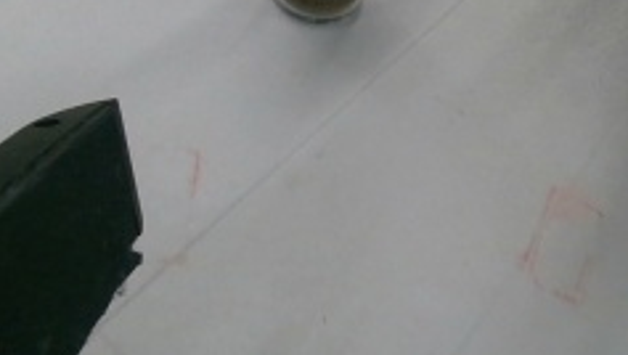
> Is the surface at 321,287 nearer to the point the photo was taken from than the surface at 213,27? Return a boolean.
true
> camera to the surface at 335,295 distance pls
[inches] Digits only.
8
> dist the surface at 475,147 to the surface at 213,27, in inches? Digits only.
5
> is the surface at 584,340 nearer to camera compared to the surface at 308,64
Return a boolean.
true
> Report the depth value at the surface at 475,147. [inches] Digits only.
9
> Need depth of the surface at 504,282 from the camera. [inches] Digits only.
8
> What's the spatial distance between the surface at 335,295 and the surface at 584,340, in inches? Digits only.
4
